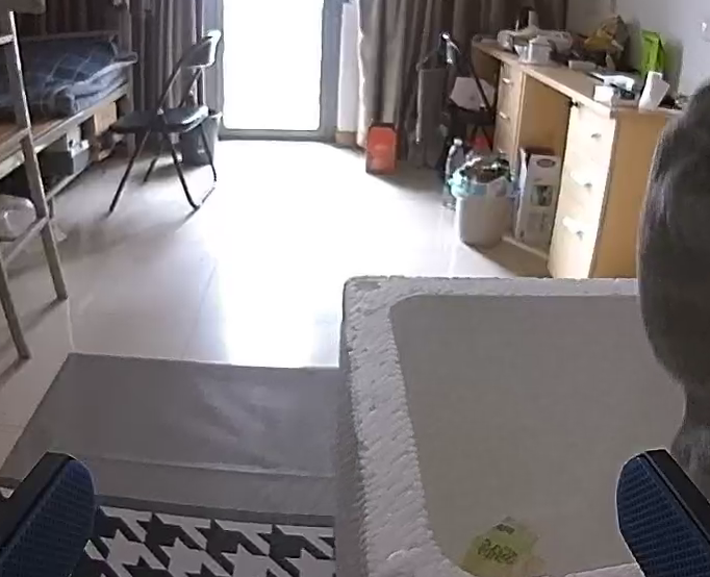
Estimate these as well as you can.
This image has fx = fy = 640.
**Estimate how far from the lens the small yellow-green packet @ (501, 550) is.**
0.9 feet

**Along the viewing direction, how far away is the black-and-white houndstooth mat @ (202, 575)?**
1.0 feet

**How far away does the spot at (614, 97) sit from the point where this was shot?**
5.6 feet

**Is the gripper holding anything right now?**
No, the two blue jaws are apart with nothing held between them.

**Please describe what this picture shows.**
A gripper's view of a bright room with a bed on the left, a cluttered desk on the right, and an open white foam box in the foreground.

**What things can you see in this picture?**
There is a white foam box, a folding chair, a bed with a ladder, a wooden desk with drawers, a trash bin, curtains and a patterned mat.

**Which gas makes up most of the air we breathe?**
Nitrogen

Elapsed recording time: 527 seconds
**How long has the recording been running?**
527 seconds

